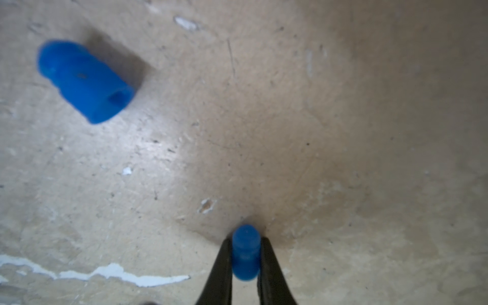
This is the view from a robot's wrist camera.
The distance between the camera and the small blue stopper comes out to eight centimetres.
